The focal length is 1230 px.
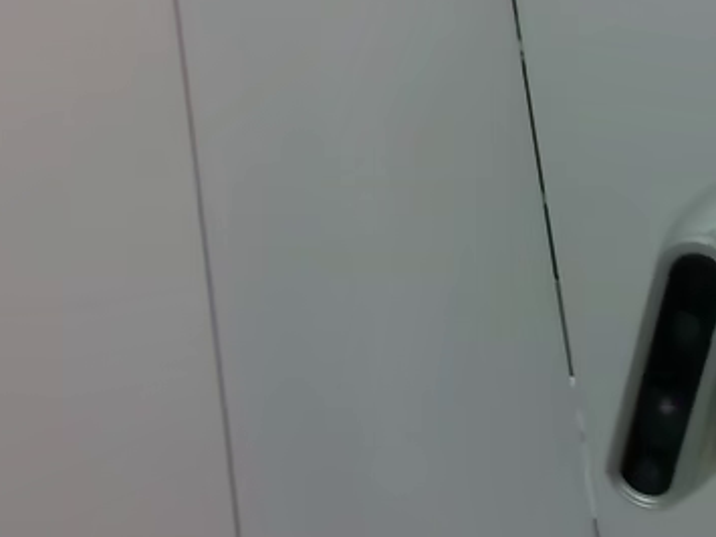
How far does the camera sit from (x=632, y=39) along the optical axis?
88.0 cm

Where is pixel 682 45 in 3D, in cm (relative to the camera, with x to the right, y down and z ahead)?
(23.1, -15.9, 86.3)

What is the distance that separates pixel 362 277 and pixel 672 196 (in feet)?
0.981

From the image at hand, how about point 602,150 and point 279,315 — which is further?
point 602,150

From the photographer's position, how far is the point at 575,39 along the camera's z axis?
0.901m

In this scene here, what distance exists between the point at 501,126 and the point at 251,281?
1.080ft

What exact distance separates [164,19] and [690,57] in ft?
1.436

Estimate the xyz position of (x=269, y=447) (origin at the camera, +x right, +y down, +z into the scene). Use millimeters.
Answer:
(-42, 84, 586)

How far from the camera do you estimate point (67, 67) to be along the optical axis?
0.512 m

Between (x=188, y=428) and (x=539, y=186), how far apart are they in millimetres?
446

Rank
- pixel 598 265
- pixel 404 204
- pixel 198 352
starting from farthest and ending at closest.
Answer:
pixel 598 265 > pixel 404 204 > pixel 198 352

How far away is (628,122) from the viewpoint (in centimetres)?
88.4

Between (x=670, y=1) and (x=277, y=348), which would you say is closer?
(x=277, y=348)

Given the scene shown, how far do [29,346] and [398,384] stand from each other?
269 mm

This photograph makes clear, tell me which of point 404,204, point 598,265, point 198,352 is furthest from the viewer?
point 598,265

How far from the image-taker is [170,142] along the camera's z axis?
558 mm

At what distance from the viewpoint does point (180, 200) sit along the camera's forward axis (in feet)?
1.833

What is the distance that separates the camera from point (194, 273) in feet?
1.835

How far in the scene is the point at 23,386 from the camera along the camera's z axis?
46.6 cm

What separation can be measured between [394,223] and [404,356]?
3.08 inches

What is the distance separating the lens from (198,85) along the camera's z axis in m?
0.581

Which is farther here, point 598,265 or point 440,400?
point 598,265

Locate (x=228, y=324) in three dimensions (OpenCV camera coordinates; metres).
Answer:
(-0.059, 0.026, 0.574)
